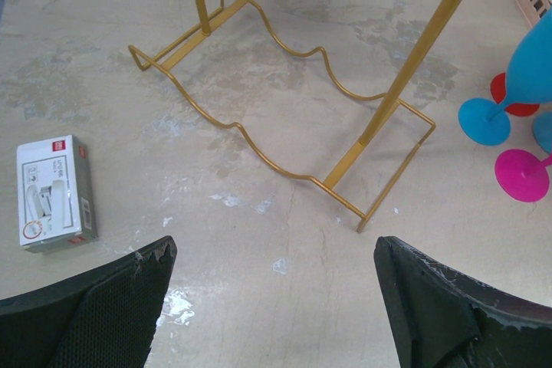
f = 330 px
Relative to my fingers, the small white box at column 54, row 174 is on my left.
